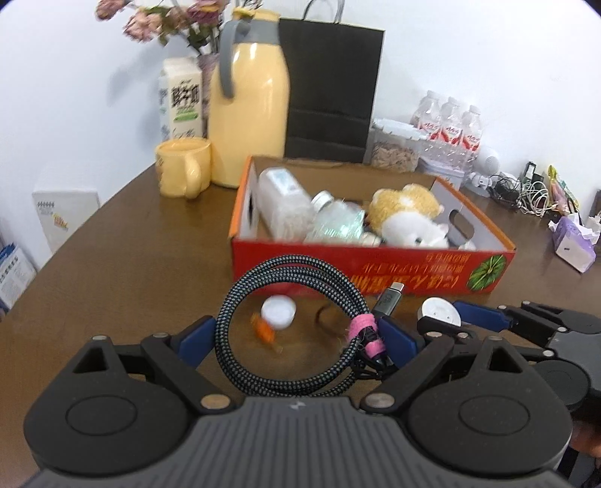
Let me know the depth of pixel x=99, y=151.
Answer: 679 mm
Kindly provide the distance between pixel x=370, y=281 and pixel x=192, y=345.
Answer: 193 mm
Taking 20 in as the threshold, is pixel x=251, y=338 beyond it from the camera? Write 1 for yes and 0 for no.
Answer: 0
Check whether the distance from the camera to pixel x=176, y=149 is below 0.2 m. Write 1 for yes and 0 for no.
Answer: 0
